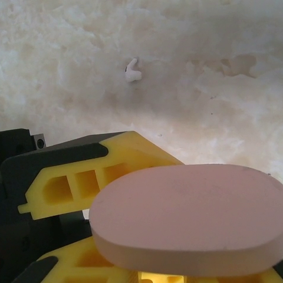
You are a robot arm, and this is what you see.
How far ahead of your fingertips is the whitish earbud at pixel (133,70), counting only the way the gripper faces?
256 millimeters.

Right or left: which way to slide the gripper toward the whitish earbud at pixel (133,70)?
Left.

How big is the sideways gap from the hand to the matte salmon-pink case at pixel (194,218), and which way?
Right 8 millimeters.

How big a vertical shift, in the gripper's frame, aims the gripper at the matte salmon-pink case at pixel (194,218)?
Up 29 millimeters.

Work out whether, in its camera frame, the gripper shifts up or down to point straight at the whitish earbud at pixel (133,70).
Up.

